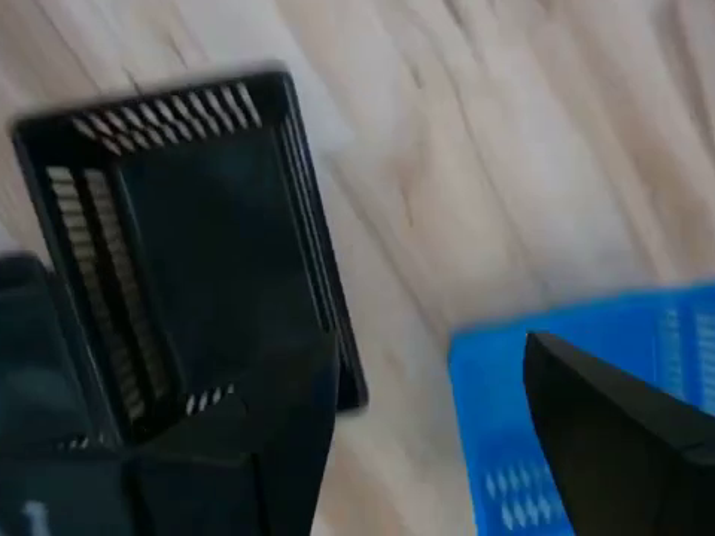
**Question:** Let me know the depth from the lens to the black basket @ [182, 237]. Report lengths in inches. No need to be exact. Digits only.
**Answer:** 10

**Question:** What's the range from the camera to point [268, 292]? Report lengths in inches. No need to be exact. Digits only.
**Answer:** 11

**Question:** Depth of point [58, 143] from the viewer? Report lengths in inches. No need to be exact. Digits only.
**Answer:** 8

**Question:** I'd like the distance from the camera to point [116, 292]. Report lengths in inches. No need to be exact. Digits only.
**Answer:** 10

